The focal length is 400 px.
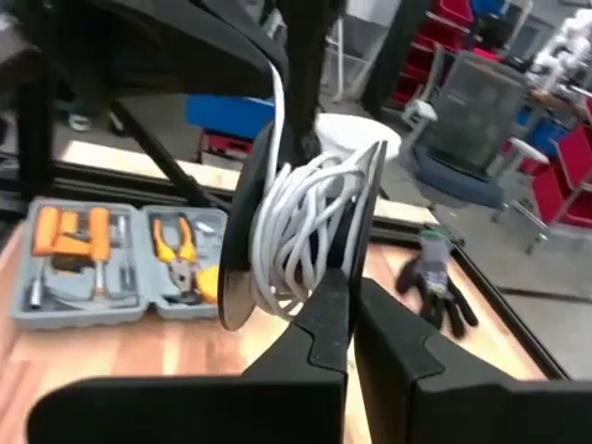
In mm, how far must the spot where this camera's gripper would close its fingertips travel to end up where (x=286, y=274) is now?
18

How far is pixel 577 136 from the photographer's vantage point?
2.680m

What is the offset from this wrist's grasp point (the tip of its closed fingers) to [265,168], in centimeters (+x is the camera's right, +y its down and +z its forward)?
(-2.4, -3.5, 1.3)

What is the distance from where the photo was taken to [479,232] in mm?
2819

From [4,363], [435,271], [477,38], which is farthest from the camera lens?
[477,38]

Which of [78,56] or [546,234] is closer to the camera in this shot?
[78,56]

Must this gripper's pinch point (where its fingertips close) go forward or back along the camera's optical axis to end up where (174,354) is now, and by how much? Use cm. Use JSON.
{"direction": "forward", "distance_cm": 30.9}

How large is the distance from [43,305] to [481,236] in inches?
112.15

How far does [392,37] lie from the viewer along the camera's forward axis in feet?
13.823

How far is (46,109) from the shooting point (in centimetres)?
50.0

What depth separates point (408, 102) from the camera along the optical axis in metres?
4.465

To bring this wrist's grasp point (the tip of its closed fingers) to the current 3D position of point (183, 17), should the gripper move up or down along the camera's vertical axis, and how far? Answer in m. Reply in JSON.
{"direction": "up", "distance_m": 0.078}

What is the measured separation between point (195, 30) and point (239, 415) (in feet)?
0.367

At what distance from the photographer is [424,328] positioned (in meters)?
0.073

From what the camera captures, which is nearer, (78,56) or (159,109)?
(78,56)

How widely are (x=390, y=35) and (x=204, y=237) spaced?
4.359 meters

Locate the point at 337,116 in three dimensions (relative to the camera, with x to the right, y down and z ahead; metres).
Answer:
(0.199, -0.503, 1.903)

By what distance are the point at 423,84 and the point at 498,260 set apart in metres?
2.503

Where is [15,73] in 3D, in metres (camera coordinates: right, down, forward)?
(-0.096, -0.051, 0.141)

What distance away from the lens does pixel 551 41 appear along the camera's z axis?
2.839m

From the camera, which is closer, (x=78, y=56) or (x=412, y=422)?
(x=412, y=422)

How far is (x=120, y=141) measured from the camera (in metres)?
2.187

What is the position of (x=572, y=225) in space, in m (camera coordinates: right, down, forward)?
(1.996, 0.022, 2.770)

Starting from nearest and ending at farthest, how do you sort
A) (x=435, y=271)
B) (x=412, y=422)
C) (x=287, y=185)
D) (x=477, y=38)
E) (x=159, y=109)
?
1. (x=412, y=422)
2. (x=287, y=185)
3. (x=435, y=271)
4. (x=159, y=109)
5. (x=477, y=38)

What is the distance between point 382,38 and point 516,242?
2960mm

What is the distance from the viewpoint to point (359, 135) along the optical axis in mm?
1790

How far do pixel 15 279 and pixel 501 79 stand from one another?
93.67 inches
